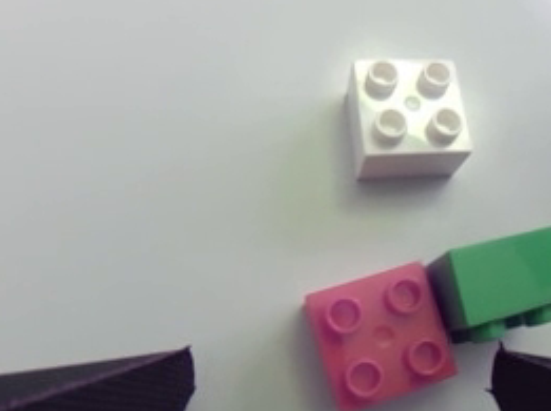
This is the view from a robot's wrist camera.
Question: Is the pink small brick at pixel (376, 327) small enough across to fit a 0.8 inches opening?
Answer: No.

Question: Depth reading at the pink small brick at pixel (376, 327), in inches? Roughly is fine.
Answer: 5 inches.

